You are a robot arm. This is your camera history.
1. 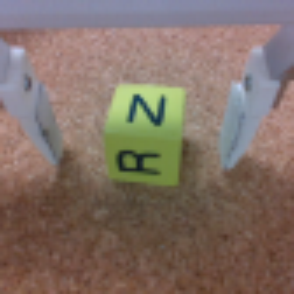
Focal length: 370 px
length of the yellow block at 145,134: 1.8 inches
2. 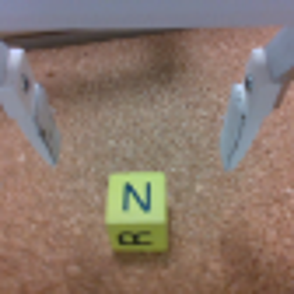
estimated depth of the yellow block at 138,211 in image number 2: 8.0 inches
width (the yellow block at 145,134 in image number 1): 1.2 inches
